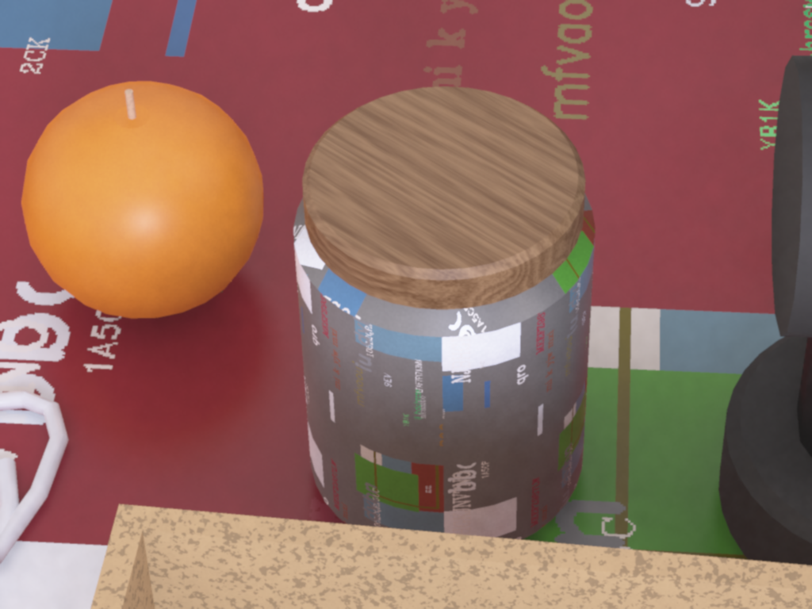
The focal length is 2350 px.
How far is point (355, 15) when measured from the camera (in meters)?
0.88

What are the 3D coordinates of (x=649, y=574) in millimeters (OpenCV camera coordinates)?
(56, 62, 541)

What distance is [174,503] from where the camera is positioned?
0.71 metres

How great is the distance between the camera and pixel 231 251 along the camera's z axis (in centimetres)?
73.8

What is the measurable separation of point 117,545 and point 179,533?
1.5 cm

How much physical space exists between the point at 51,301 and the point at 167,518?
233 millimetres

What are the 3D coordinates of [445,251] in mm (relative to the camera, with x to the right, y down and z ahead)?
(10, -14, 616)

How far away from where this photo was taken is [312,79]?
0.85m

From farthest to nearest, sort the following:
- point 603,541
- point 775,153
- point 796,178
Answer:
1. point 603,541
2. point 775,153
3. point 796,178

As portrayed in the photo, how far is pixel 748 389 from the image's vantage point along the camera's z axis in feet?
2.28

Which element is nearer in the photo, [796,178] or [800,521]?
[796,178]

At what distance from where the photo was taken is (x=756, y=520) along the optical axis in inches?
26.56

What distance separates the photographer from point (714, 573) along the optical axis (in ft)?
1.78

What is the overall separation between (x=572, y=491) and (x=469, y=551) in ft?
0.53

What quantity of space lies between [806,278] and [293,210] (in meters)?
0.25

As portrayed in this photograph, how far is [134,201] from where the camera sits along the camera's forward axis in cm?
71.8

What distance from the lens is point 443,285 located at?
2.010 ft

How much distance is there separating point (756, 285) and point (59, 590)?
249 mm

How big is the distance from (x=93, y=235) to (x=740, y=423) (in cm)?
20.4

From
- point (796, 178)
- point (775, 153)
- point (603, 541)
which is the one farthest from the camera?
point (603, 541)

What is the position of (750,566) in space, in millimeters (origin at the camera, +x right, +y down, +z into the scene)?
(80, 60, 542)

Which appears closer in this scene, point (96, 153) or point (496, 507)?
point (496, 507)
